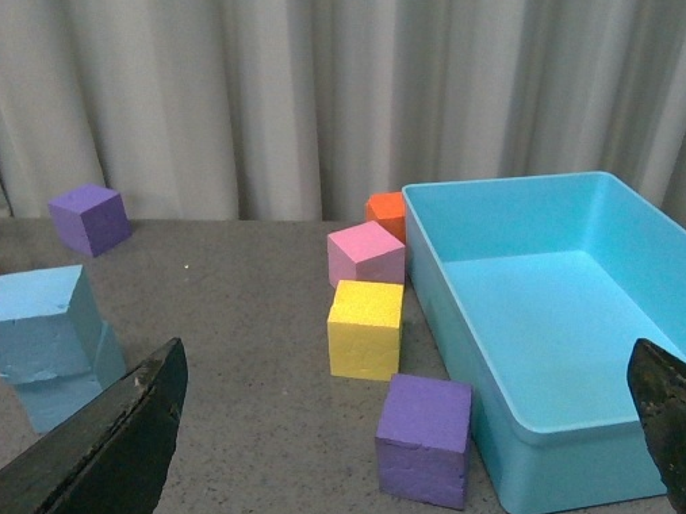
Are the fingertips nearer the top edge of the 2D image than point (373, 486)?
Yes.
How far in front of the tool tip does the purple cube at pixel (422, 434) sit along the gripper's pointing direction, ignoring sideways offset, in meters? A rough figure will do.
Approximately 0.16 m.
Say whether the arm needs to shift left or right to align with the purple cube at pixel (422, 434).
Pretty sure it's right.
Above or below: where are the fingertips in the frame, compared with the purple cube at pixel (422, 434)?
The fingertips appear above the purple cube at pixel (422, 434) in the frame.
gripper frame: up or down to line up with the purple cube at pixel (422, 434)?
Go down.
